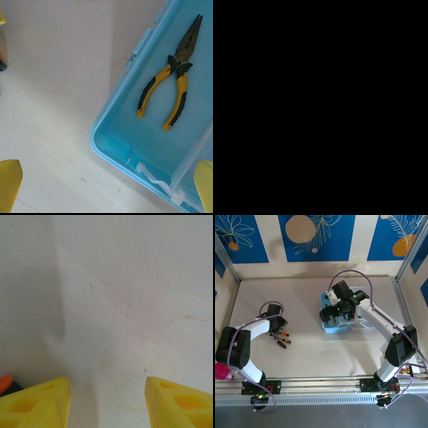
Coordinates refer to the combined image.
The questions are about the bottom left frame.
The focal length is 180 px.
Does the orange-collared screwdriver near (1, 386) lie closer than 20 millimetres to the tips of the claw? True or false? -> false
